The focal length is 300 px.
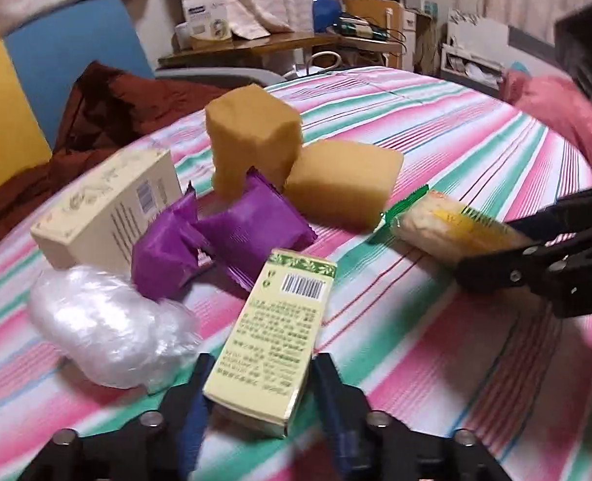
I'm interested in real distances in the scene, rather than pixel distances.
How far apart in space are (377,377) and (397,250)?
0.260 ft

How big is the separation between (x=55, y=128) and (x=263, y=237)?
30.59 inches

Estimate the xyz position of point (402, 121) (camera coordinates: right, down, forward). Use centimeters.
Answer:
(12.6, -14.1, 31.7)

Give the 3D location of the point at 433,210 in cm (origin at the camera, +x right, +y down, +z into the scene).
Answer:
(8.1, -2.0, 16.4)

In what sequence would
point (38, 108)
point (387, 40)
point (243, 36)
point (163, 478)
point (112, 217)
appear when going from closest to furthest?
1. point (163, 478)
2. point (112, 217)
3. point (38, 108)
4. point (243, 36)
5. point (387, 40)

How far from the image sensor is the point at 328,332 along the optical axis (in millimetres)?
132

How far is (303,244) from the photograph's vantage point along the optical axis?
16.9cm

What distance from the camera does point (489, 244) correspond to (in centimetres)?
13.6

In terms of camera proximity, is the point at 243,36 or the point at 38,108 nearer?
the point at 38,108

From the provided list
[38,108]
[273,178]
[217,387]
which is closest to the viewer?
[217,387]

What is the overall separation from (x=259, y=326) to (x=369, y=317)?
5.9cm

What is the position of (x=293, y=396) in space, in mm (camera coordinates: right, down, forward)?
(0, 48, 85)

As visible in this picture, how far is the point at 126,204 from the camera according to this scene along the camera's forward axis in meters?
0.153

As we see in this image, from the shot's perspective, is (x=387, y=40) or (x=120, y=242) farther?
(x=387, y=40)

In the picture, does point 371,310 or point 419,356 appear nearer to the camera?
point 419,356

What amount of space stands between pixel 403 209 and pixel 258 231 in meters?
0.086

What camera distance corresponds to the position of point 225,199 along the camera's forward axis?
21.2 cm

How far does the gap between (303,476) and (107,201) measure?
16.2 cm

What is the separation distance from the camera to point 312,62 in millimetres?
993

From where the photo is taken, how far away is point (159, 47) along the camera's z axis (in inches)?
37.77

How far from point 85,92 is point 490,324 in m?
0.736

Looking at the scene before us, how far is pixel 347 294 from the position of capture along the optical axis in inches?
5.81

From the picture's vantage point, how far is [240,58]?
2.569 ft
